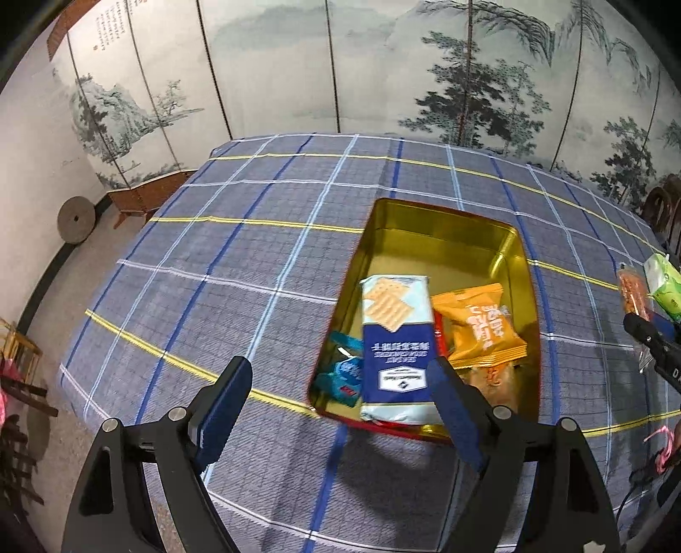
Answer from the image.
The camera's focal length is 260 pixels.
What's the distance to the gold-lined tin at pixel (443, 232) from the camera position? I need it in inches. Digits only.
11.6
Distance from camera: which is greater, the painted folding screen at pixel (383, 77) or the orange snack bag at pixel (481, 326)?
painted folding screen
How far from the camera would you say the small blue packet at pixel (343, 377) is? I need it in inches. Digits only.
7.5
distance camera the blue soda cracker pack at pixel (398, 340)
I need it in inches. Digits only.
6.9
